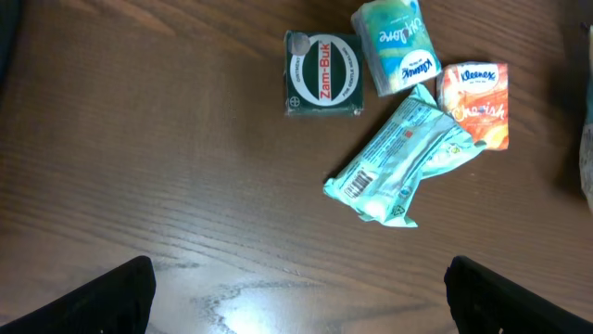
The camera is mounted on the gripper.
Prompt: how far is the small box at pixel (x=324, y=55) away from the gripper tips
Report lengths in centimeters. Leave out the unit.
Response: 18.9

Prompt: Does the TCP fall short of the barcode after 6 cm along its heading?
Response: yep

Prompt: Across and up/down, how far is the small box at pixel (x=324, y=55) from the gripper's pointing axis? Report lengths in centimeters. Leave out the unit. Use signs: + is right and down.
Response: 2.0, -4.7

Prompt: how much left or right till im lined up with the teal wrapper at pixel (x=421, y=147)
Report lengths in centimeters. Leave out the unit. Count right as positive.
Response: 9.8

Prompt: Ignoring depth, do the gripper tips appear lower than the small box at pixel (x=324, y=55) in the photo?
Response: yep

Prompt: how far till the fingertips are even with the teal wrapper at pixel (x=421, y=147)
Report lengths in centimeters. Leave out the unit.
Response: 15.3

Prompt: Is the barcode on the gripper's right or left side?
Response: right

